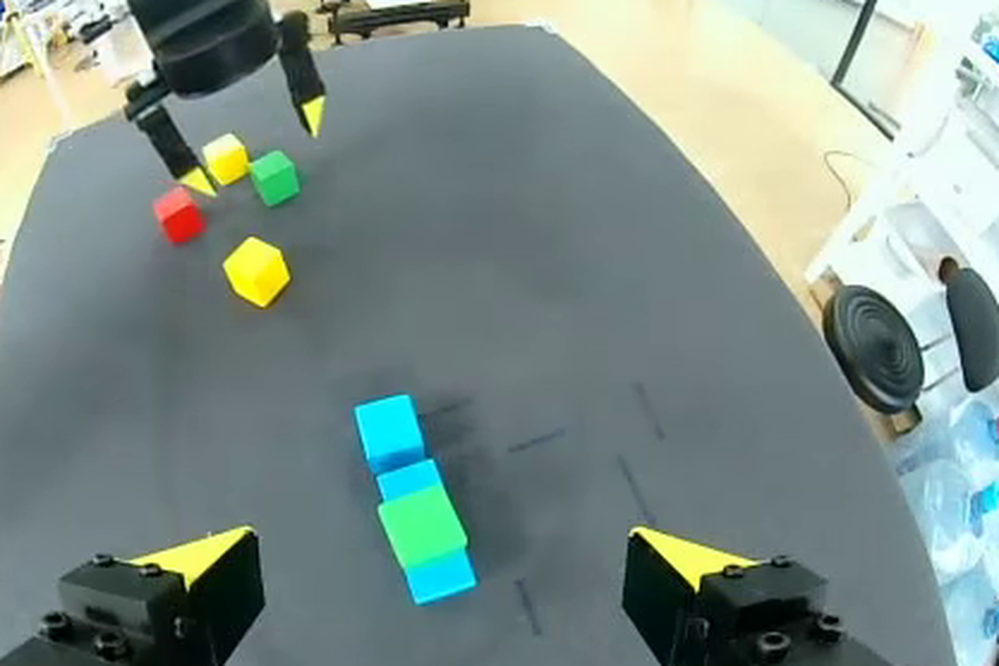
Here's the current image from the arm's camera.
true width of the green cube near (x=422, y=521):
1.2 inches.
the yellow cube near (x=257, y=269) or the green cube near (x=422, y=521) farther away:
The yellow cube.
